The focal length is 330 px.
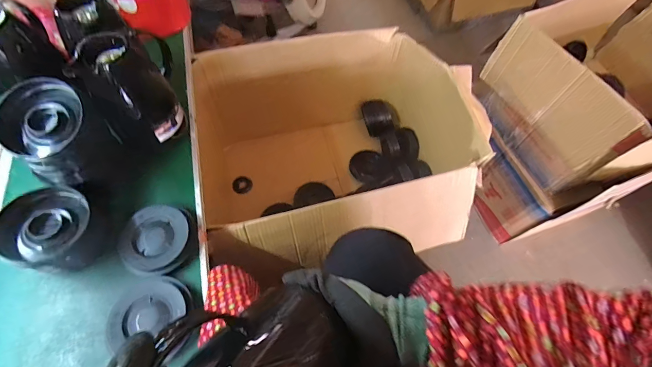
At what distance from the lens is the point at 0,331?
1.594 ft

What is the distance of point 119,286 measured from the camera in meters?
0.51

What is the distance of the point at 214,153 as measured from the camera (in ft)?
3.25

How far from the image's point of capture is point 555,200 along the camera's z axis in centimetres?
108.1

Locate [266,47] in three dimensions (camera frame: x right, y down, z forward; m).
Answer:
(-0.172, -0.389, 0.939)

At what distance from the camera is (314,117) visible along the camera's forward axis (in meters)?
1.13

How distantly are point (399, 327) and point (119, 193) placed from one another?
526 millimetres

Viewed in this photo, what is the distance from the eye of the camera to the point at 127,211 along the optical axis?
1.874ft

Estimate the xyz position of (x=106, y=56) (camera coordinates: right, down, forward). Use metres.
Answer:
(-0.342, -0.197, 0.511)

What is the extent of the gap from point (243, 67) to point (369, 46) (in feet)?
1.22

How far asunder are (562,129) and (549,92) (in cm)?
11.5

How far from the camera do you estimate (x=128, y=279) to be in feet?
1.68

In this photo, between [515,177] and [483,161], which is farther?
[515,177]

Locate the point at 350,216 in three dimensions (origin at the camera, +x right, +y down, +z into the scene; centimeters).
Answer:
(5.1, 6.8, 67.7)

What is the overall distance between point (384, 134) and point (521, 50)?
45.6 centimetres

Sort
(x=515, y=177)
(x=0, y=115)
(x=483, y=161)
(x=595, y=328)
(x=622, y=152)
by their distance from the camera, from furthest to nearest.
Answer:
(x=515, y=177) > (x=622, y=152) > (x=483, y=161) > (x=0, y=115) > (x=595, y=328)

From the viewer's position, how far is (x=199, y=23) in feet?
5.14

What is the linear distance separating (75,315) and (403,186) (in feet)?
1.99

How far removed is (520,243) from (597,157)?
61.9 centimetres

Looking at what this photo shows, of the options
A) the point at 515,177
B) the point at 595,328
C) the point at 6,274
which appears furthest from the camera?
the point at 515,177

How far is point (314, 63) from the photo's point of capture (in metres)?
1.01

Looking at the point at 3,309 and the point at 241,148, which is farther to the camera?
the point at 241,148
